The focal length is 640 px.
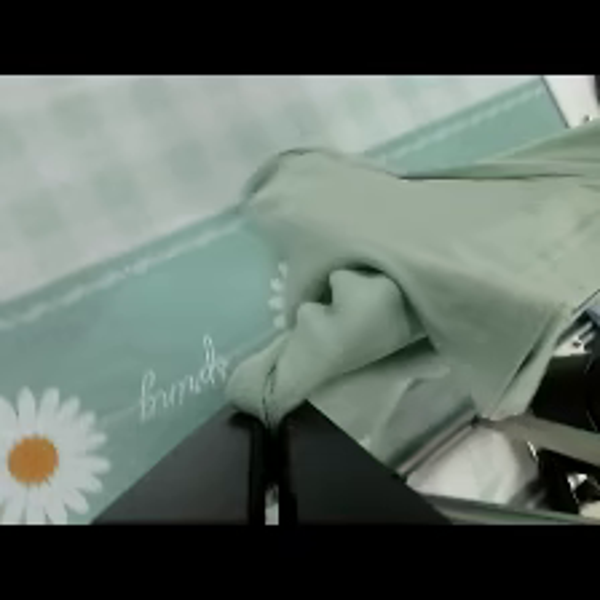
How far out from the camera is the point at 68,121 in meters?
0.592

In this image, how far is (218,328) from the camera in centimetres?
61.3

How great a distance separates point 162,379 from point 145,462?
0.074m

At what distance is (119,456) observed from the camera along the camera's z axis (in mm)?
550

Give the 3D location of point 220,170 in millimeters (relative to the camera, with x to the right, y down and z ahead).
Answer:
(-59, -142, 650)

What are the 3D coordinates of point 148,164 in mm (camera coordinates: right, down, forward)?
(-126, -140, 617)

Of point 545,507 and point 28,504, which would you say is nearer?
point 28,504

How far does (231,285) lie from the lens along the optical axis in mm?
628

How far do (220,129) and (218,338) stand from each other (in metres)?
0.218

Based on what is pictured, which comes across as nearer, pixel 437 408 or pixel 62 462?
pixel 62 462

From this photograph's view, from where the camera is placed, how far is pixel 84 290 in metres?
0.565

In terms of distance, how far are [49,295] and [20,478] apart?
0.152 m

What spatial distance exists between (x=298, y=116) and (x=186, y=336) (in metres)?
0.282

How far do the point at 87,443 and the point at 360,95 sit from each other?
49.2 centimetres

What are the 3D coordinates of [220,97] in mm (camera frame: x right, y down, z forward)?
(-61, -221, 669)

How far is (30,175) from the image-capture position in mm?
566

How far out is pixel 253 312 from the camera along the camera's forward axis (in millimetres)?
631

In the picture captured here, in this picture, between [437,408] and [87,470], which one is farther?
[437,408]

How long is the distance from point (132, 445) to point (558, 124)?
72.6 centimetres

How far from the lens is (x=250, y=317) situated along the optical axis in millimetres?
629

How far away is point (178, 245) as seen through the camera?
61.2 cm
